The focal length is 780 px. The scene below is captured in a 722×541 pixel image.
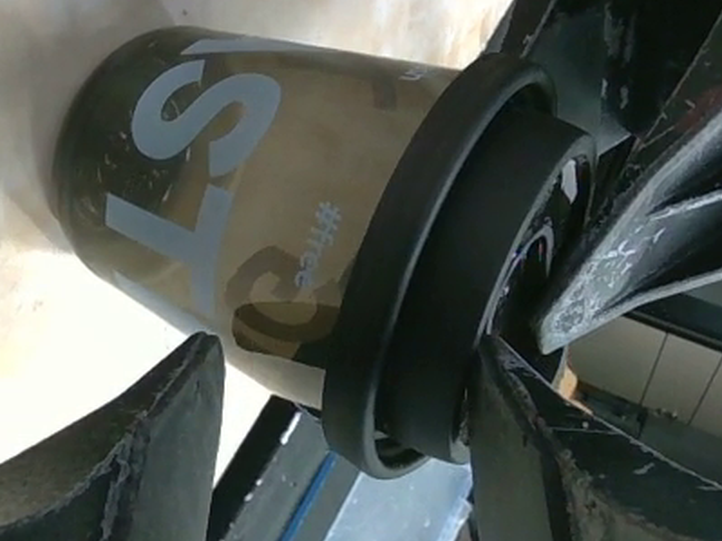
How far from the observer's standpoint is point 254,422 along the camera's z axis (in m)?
0.322

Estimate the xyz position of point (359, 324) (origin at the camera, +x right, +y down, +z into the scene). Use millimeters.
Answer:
(0, 9, 129)

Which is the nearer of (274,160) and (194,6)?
(274,160)

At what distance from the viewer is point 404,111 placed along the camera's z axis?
0.137 m

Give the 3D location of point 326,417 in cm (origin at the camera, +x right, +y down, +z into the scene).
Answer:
(-0.6, 2.6, 13.9)

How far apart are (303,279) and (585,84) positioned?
0.351 ft

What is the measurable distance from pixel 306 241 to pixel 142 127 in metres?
0.049

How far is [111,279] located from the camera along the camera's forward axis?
0.179 m

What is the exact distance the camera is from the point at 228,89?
0.153 metres

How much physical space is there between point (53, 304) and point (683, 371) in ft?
13.895

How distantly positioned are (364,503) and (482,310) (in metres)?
0.392

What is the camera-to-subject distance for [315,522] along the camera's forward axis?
418 millimetres

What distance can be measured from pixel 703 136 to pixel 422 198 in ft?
0.227

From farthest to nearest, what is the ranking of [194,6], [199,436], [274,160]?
[194,6]
[274,160]
[199,436]

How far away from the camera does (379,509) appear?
530 mm

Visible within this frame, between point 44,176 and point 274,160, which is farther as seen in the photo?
point 44,176

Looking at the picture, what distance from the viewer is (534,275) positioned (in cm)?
16.1

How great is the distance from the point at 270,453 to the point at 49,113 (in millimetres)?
217

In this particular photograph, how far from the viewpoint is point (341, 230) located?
135 mm

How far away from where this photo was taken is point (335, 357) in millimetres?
131

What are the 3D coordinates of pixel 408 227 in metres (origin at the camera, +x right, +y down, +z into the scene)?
(0.007, -0.007, 0.126)

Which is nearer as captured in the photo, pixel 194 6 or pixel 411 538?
pixel 194 6

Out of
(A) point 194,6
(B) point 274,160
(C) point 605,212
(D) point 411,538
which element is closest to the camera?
(B) point 274,160
